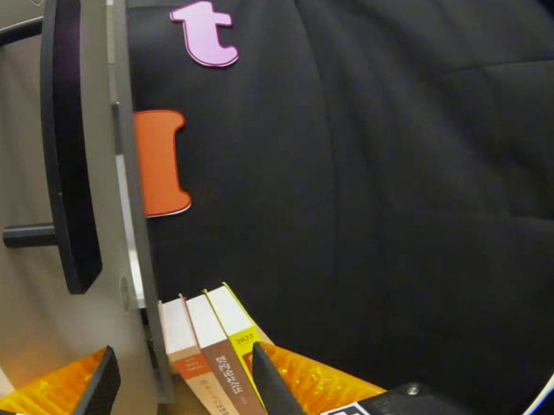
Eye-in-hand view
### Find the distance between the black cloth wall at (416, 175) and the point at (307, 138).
370 mm

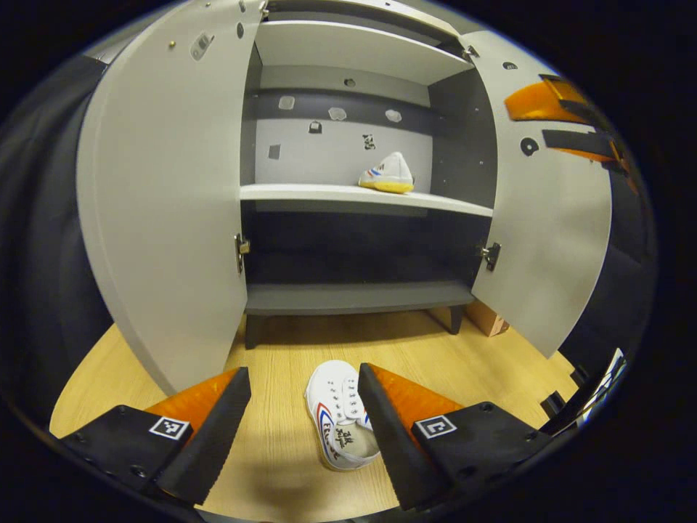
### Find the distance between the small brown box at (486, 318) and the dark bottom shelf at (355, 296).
382 mm

